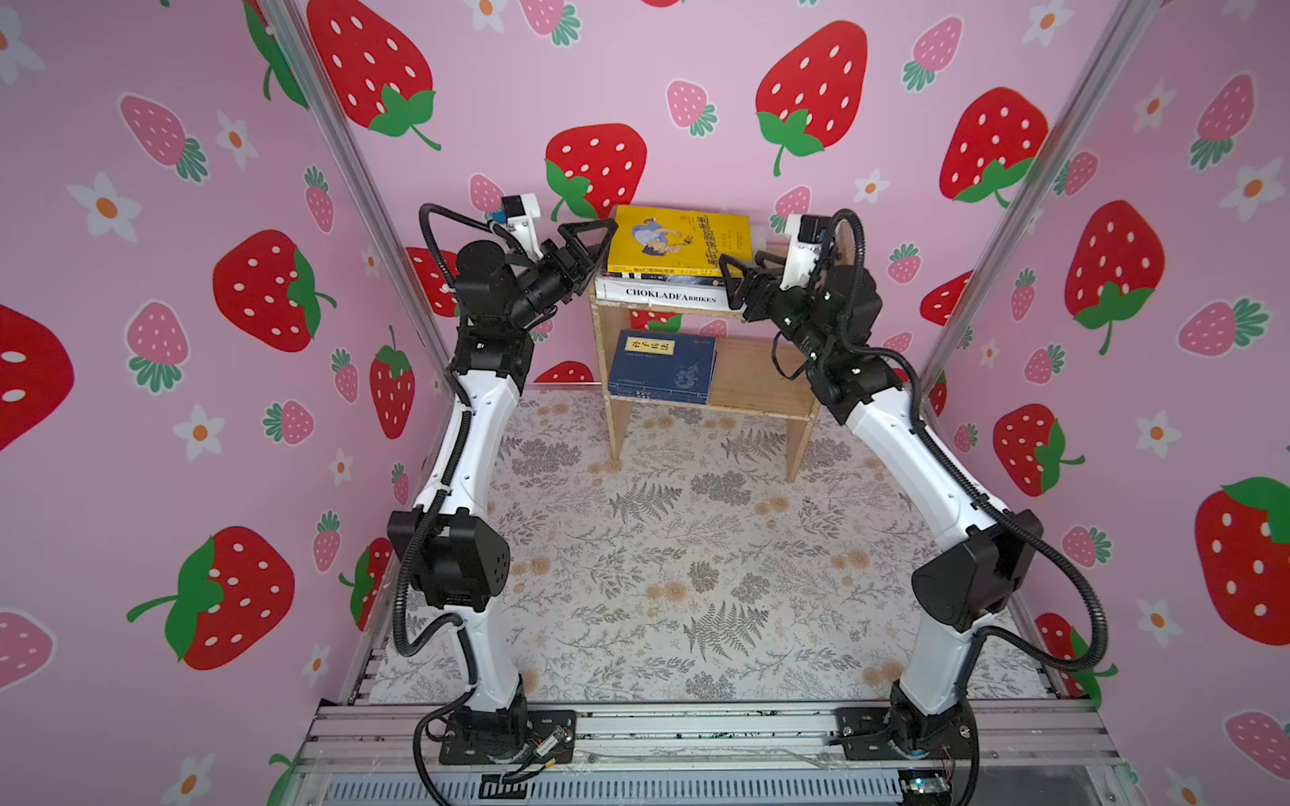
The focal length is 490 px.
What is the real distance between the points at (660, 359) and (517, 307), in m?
0.34
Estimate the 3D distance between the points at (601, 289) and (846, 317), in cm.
37.2
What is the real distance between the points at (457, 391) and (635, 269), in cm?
31.3
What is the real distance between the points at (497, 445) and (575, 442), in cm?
55.8
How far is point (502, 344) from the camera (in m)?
0.60
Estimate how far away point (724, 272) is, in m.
0.68
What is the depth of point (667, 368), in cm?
91.4
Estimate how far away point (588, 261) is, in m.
0.62
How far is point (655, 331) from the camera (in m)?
1.16
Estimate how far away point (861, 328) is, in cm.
56.4
